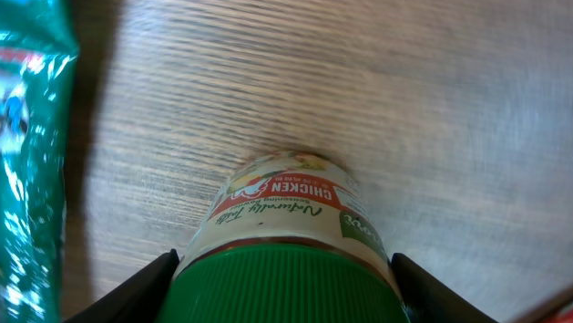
Which is at less depth: point (x=135, y=288) or point (x=458, y=127)? Format: JSON

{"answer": "point (x=135, y=288)"}

how far point (x=491, y=99) from point (x=458, y=127)
Answer in inches. Format: JSON

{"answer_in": 0.6}

At what distance from the camera does point (x=555, y=80) appear in inches? Format: JSON

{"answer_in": 4.2}

What is the depth value of point (x=303, y=77) in inches? Format: JSON

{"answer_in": 4.4}

How far off is point (x=346, y=14) from whoever took this picture in inches? Format: JSON

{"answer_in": 4.1}

How far is point (x=193, y=57) from me, looking through this camera in inches? Format: JSON

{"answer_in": 4.4}

I'd like the distance from the camera to point (x=491, y=99). Answer in inches. Format: JSON

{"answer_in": 4.4}

Measure point (x=555, y=80) to point (x=346, y=14), straight line. Answer in inches. Format: JSON

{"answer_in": 3.2}

